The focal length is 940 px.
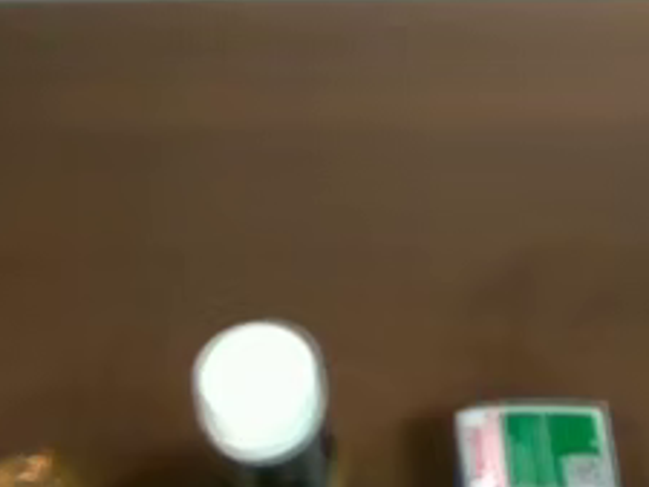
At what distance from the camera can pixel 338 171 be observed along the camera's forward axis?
0.483m

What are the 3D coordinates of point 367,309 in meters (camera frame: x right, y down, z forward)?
(0.020, 0.028, 0.406)

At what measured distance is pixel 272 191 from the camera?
474 millimetres

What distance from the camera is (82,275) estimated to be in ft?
1.439

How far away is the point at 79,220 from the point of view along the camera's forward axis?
0.468 meters

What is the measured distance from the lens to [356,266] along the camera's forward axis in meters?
0.427

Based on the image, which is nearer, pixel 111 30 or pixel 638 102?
pixel 638 102

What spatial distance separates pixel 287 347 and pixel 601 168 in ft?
0.912

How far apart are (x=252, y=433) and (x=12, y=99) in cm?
38.1

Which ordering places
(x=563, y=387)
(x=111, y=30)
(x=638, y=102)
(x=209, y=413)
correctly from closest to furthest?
1. (x=209, y=413)
2. (x=563, y=387)
3. (x=638, y=102)
4. (x=111, y=30)

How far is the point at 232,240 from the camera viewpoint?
17.63 inches

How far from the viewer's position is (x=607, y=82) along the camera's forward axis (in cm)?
52.7

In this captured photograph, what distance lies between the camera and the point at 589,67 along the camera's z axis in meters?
0.542

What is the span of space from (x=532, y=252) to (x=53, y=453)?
21.8 cm

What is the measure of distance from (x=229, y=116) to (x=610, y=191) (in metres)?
0.212

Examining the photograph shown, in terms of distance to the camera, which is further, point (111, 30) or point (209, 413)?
point (111, 30)

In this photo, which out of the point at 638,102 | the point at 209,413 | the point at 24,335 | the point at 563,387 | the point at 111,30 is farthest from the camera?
the point at 111,30

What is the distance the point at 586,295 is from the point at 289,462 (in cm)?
20.6

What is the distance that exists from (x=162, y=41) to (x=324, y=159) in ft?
0.545

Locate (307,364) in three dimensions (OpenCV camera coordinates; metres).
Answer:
(-0.004, 0.030, 0.240)

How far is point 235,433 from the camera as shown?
234 millimetres

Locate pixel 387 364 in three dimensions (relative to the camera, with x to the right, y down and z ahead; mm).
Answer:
(27, 49, 383)
